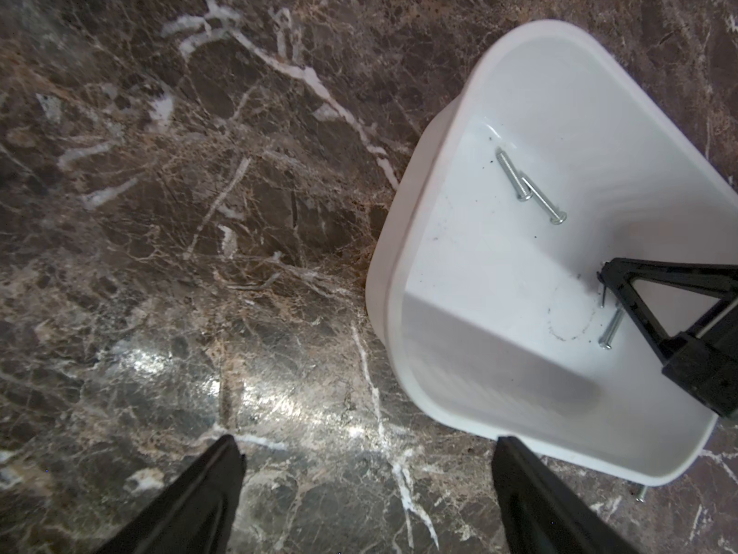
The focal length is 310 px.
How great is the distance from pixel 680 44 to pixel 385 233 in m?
0.28

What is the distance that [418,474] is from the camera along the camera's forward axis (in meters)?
0.21

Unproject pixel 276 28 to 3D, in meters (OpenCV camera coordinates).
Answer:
(-0.044, -0.112, 0.149)

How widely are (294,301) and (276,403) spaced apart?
5.4 cm

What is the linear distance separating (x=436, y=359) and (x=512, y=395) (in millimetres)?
67

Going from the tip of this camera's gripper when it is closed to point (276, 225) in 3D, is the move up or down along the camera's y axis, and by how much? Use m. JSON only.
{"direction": "up", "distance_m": 0.075}

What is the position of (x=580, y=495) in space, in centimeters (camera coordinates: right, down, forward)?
(18.3, 17.6, 26.8)

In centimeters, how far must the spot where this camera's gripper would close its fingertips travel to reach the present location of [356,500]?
12.9

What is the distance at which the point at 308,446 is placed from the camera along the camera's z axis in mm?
180

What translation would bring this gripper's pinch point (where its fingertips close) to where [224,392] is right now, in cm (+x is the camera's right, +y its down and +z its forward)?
(-7.5, 0.6, 6.6)

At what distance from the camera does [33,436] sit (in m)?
0.14

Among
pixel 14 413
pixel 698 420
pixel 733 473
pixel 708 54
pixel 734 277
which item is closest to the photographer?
pixel 14 413

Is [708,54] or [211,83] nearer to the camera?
[211,83]

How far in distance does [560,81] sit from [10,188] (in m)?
0.24

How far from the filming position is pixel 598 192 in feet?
0.69

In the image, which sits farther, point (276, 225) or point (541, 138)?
point (541, 138)

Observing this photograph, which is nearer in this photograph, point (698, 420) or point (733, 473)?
point (698, 420)

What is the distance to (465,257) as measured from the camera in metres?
0.20

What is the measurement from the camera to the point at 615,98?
140mm

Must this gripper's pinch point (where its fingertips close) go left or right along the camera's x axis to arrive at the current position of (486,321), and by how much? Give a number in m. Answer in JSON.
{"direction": "right", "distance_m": 0.079}

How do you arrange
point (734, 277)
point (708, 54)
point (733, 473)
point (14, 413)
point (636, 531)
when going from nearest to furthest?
point (14, 413), point (734, 277), point (708, 54), point (636, 531), point (733, 473)

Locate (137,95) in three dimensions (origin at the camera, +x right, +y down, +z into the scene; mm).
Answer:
(-101, -74, 135)

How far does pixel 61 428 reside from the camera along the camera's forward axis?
5.54 inches

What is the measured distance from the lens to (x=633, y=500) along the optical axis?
11.59 inches

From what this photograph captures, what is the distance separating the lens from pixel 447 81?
0.595 feet

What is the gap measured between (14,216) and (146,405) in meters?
0.09

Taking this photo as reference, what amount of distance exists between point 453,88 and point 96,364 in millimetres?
229
